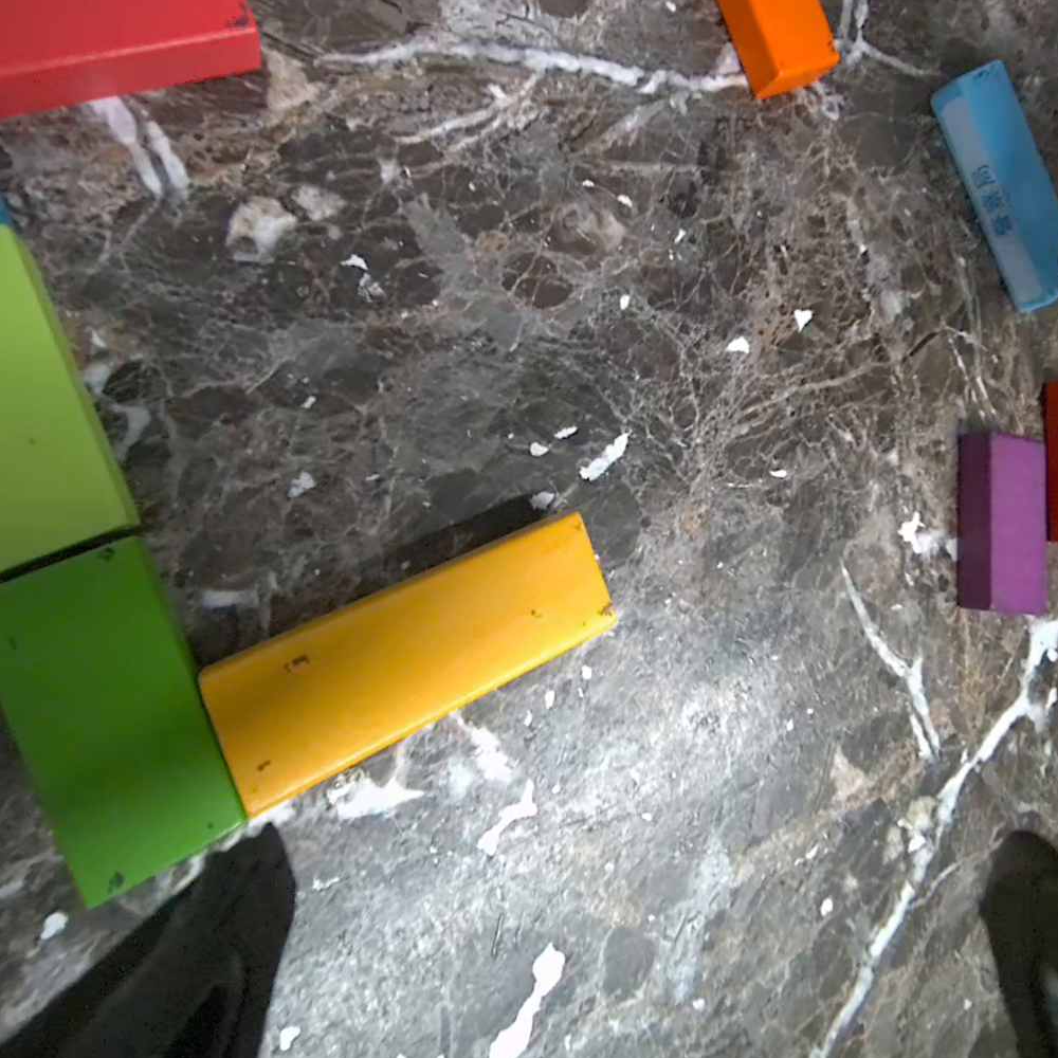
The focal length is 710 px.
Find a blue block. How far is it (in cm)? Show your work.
Location: (984, 125)
Opposite edges: (964, 76), (1054, 300)
Apparent size = √((1054 - 964)² + (300 - 76)²) = 241 px
Actual size ≈ 8.6 cm
Depth = focal length × actual size / apparent size = 710 × 8.6 / 241 = 25.3 cm
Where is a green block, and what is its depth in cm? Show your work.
Location: (74, 627)
Opposite edges: (48, 565), (172, 863)
Apparent size = √((172 - 48)² + (863 - 565)²) = 323 px
Actual size ≈ 5.9 cm
Depth = focal length × actual size / apparent size = 710 × 5.9 / 323 = 13.0 cm
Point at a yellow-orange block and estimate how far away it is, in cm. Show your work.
Location: (370, 672)
Opposite edges: (381, 592), (438, 717)
Apparent size = √((438 - 381)² + (717 - 592)²) = 137 px
Actual size ≈ 3.0 cm
Depth = focal length × actual size / apparent size = 710 × 3.0 / 137 = 15.5 cm
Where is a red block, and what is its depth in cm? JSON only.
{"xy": [67, 11], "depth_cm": 14.7}
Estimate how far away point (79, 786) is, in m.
0.135
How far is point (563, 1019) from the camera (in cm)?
18.3
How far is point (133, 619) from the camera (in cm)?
14.1
